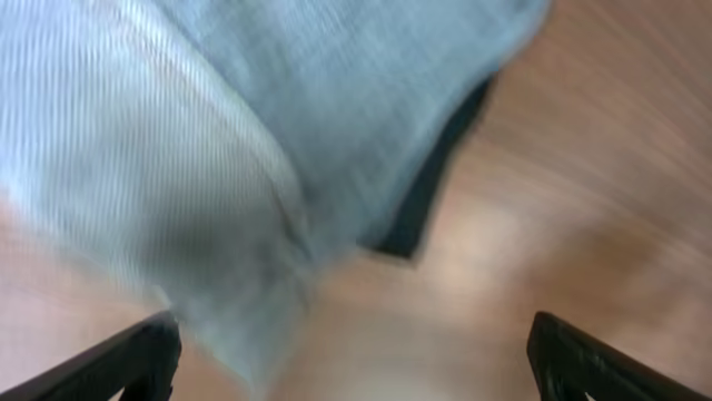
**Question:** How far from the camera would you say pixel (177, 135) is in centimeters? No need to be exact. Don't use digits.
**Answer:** Eighteen centimetres.

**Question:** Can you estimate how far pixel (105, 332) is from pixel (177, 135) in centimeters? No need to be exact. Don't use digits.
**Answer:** Eleven centimetres.

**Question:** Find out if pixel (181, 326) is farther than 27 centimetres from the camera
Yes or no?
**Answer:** No.

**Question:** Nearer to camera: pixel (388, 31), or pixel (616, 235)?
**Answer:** Pixel (388, 31).

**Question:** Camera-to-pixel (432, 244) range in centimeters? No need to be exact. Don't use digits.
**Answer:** Twenty-six centimetres.

